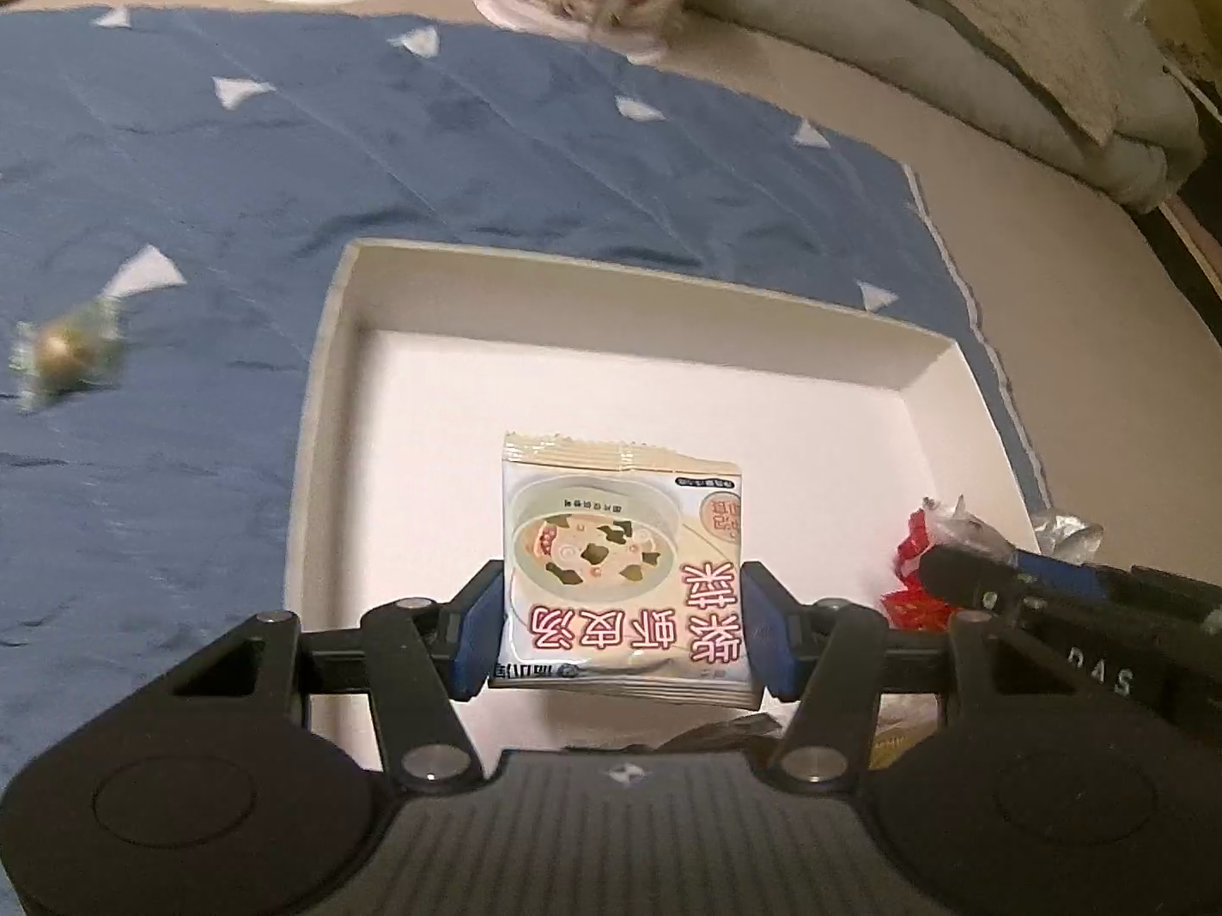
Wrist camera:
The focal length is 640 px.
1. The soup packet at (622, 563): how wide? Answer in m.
0.051 metres
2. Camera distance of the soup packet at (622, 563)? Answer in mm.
136 millimetres
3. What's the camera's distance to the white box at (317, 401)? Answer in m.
0.186 metres
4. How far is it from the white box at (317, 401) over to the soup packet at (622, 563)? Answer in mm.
115 millimetres
